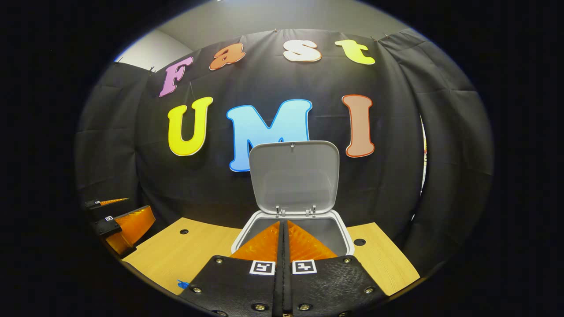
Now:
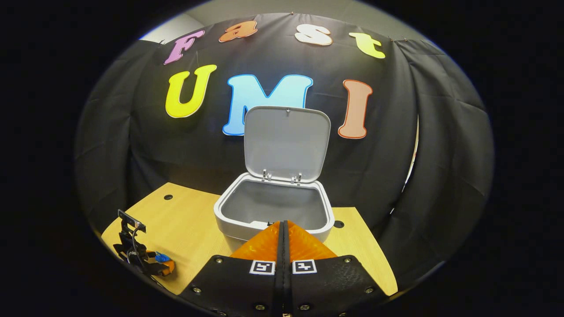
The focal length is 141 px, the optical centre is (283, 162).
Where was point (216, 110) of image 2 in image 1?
[220, 146]
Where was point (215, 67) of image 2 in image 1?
[211, 99]
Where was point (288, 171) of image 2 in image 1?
[302, 204]
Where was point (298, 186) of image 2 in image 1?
[313, 218]
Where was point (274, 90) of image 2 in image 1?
[275, 120]
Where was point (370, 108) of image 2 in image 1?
[373, 121]
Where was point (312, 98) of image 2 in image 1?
[314, 123]
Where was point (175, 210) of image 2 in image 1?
[192, 243]
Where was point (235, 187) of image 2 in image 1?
[250, 226]
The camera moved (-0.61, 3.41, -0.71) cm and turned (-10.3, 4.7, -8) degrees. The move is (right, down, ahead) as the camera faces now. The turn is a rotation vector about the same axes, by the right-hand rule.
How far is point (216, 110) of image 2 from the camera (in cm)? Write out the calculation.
In image 1: (220, 146)
Lens distortion: too large to triangulate
Estimated depth ≈ 49.6 cm
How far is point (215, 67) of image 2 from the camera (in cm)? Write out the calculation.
In image 1: (211, 99)
Lens distortion: too large to triangulate
Estimated depth ≈ 42.6 cm
